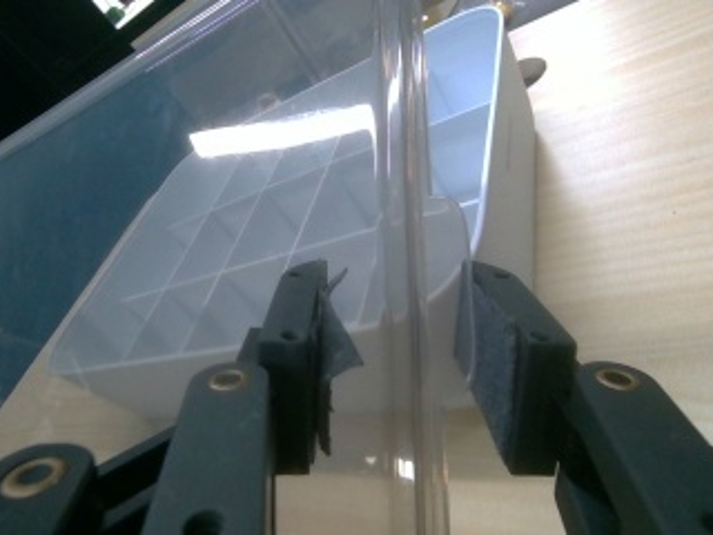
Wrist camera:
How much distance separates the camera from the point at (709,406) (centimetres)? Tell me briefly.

It's about 17.4 cm away.

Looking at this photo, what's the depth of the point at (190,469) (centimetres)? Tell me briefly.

That's 5.3 cm.

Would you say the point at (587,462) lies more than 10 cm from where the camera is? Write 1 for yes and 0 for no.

0

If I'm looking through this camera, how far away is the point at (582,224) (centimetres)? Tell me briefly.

Close to 25.2 cm.

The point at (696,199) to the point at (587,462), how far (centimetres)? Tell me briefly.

They're about 21.3 cm apart.

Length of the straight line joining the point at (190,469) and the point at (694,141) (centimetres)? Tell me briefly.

roughly 28.6 cm

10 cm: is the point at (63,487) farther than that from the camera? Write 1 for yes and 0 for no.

0

